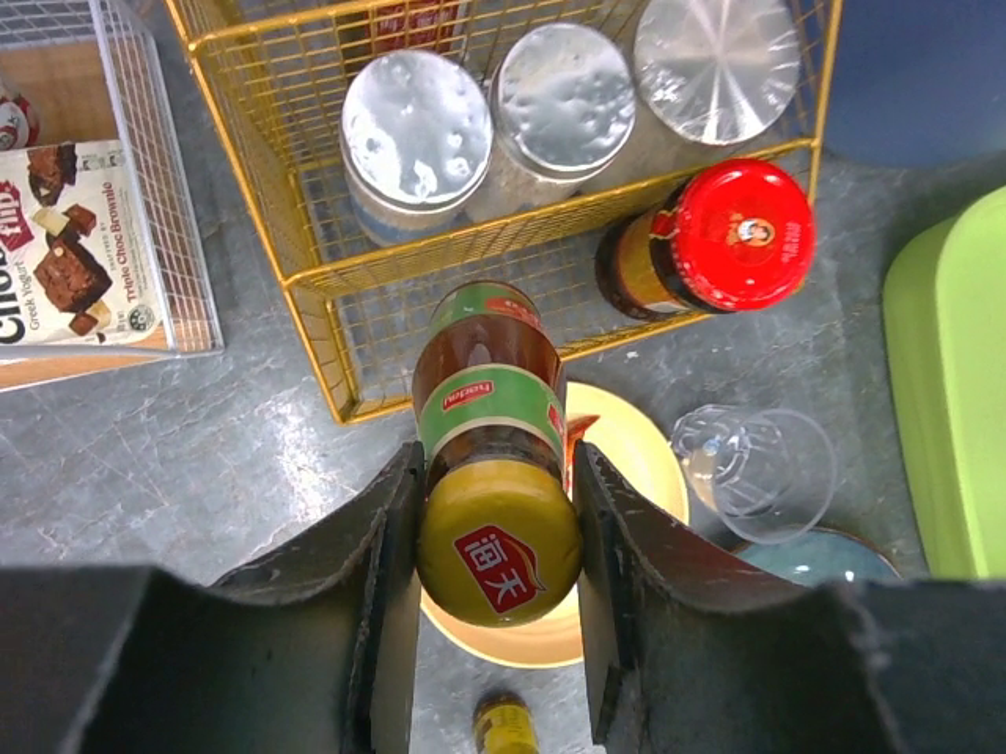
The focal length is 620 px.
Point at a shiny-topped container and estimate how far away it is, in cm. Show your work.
Location: (714, 62)
Opposite edges: (635, 72), (799, 72)
Size in pixels = 799 - 635 = 164 px
True size ≈ 6.7 cm
Distance from the camera = focal length * true size / size in pixels = 620 * 6.7 / 164 = 25.3 cm
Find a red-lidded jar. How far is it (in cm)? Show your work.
Location: (728, 244)
Opposite edges: (697, 177), (711, 311)
Size in pixels = sqrt((711 - 697)^2 + (311 - 177)^2) = 135 px
True size ≈ 5.8 cm
Distance from the camera = focal length * true size / size in pixels = 620 * 5.8 / 135 = 26.6 cm
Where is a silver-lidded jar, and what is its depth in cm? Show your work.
Location: (417, 124)
Opposite edges: (400, 50), (434, 232)
Size in pixels = sqrt((434 - 400)^2 + (232 - 50)^2) = 185 px
True size ≈ 6.8 cm
Distance from the camera = focal length * true size / size in pixels = 620 * 6.8 / 185 = 22.8 cm
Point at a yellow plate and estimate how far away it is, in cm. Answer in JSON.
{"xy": [623, 432], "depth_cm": 43.6}
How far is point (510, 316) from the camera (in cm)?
18.2
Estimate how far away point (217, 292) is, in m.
0.394
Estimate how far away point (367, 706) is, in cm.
7.2
